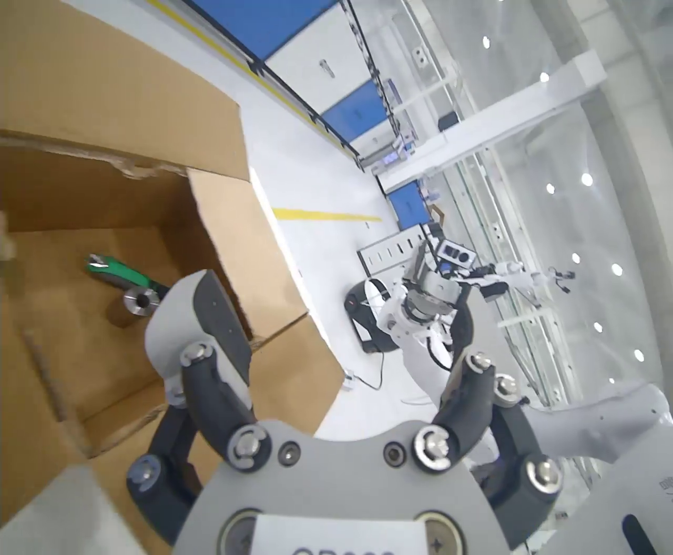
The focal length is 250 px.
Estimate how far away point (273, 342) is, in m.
0.314
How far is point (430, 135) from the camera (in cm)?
609.9
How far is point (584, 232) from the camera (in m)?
5.681
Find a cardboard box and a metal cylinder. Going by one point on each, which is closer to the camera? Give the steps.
Cardboard box: pixel (106, 127), depth ≈ 21.2 cm
Metal cylinder: pixel (136, 303), depth ≈ 29.1 cm
Compare the depths: 21.2 < 29.1
Closer to the camera: cardboard box
